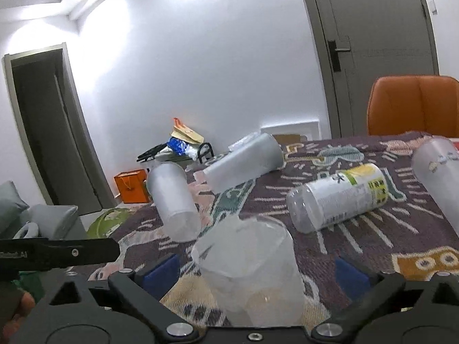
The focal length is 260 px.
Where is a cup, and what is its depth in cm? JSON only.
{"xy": [167, 181], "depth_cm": 43.3}
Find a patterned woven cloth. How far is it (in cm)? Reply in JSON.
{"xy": [408, 237], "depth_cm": 26.8}
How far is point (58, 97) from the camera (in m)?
2.070
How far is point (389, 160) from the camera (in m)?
0.464
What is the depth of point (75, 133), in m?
2.262
